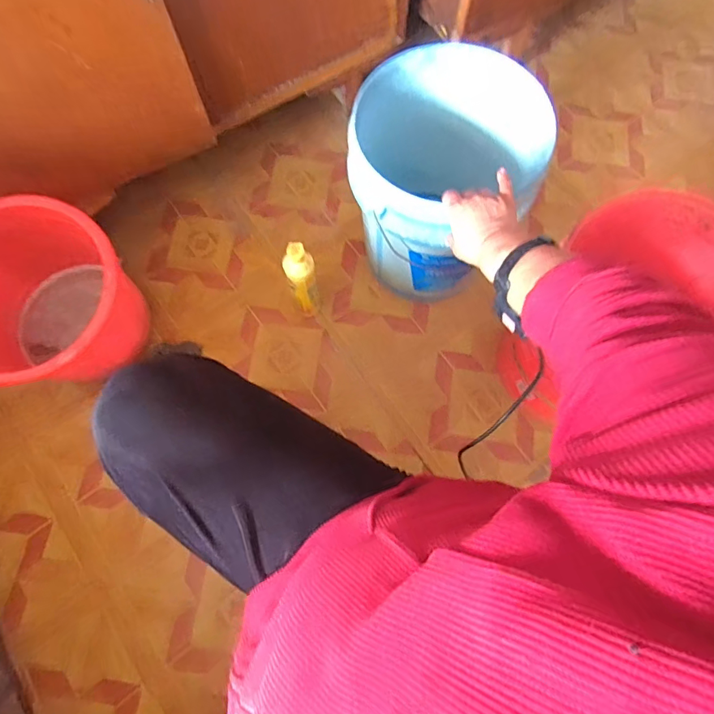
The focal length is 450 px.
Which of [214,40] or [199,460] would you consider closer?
[199,460]

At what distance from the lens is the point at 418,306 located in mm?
1006

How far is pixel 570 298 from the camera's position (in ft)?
1.289

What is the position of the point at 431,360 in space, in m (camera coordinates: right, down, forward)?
(0.166, 0.007, 0.994)

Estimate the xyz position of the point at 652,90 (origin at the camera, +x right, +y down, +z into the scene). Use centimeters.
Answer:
(79.7, -71.8, 119.7)

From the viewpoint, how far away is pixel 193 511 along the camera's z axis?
1.462ft

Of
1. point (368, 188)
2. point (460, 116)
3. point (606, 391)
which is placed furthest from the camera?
point (460, 116)

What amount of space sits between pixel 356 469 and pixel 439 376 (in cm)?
49.6

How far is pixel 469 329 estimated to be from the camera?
1.001 m

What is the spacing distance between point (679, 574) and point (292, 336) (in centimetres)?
89.8

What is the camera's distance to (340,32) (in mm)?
915

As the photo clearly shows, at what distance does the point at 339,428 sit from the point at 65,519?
56.4cm

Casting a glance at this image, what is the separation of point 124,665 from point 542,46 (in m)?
1.803

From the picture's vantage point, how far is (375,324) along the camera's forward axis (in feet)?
3.332

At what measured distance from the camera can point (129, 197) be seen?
104.6 cm

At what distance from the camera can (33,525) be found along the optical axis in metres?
0.872

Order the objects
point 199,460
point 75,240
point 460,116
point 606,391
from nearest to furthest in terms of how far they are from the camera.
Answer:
point 606,391, point 199,460, point 460,116, point 75,240

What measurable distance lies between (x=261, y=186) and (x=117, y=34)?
481mm

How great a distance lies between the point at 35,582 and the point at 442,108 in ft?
3.735

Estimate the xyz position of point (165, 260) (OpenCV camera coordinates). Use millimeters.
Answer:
(-449, -226, 1057)

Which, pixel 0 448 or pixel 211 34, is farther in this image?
pixel 0 448

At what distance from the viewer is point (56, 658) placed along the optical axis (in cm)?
80.8

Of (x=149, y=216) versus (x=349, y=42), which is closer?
(x=349, y=42)
